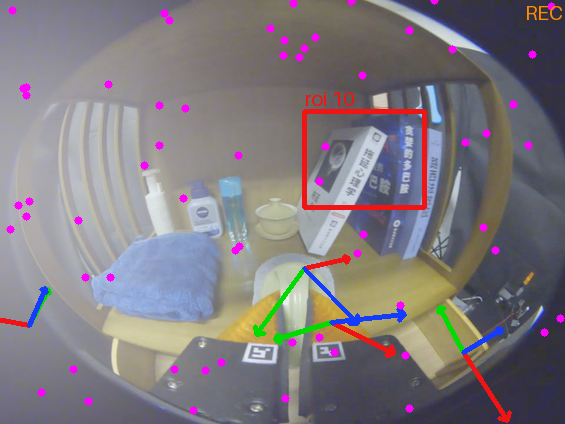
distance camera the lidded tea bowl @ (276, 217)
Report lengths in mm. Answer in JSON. {"result_mm": 346}
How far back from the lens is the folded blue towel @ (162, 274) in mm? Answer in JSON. {"result_mm": 189}
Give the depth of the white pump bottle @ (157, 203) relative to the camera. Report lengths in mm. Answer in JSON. {"result_mm": 320}
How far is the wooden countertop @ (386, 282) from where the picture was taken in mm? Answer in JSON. {"result_mm": 236}
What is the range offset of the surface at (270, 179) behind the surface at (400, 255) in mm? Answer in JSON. {"result_mm": 140}
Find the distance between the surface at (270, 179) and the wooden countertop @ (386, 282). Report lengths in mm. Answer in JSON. {"result_mm": 331}
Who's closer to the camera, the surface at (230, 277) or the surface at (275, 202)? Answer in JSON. {"result": "surface at (230, 277)"}
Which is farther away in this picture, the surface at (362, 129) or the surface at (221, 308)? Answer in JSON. {"result": "surface at (362, 129)"}
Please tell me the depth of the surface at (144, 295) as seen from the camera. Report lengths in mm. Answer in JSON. {"result_mm": 157}
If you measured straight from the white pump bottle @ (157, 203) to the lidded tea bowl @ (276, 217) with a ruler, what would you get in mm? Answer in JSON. {"result_mm": 237}
